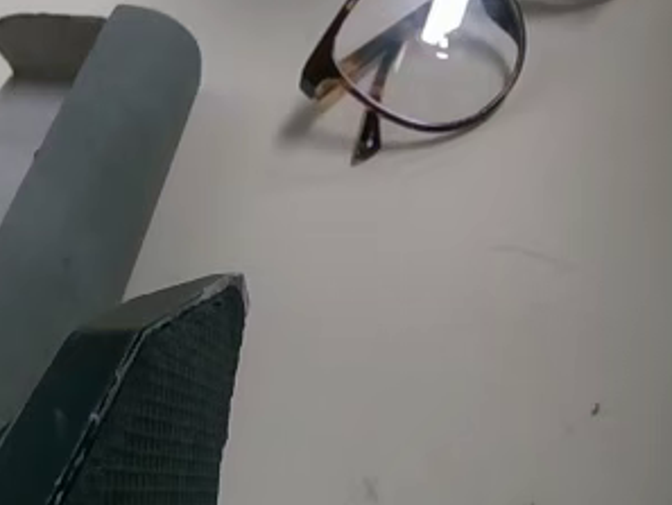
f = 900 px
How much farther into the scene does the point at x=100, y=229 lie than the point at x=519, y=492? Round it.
About 4 cm.

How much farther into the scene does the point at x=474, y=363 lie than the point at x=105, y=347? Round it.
About 11 cm.

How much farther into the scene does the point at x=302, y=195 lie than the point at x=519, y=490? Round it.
About 6 cm.

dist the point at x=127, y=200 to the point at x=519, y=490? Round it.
About 11 cm apart.

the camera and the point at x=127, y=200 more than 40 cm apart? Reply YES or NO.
NO

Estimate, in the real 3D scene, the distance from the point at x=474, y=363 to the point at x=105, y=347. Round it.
They're about 12 cm apart.

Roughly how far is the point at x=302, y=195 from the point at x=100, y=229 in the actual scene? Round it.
I get 5 cm.

